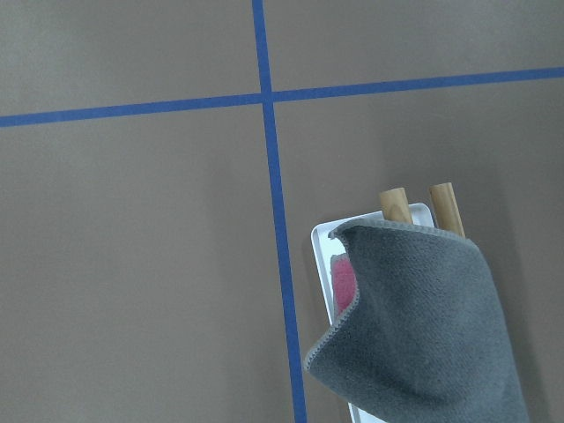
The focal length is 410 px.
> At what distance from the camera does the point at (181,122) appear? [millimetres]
364 millimetres
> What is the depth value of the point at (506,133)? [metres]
0.378 metres
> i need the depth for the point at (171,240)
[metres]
0.349 metres
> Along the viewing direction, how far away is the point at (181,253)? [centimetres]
34.7 centimetres
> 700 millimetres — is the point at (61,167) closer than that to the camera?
yep
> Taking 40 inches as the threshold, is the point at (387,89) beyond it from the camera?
nope
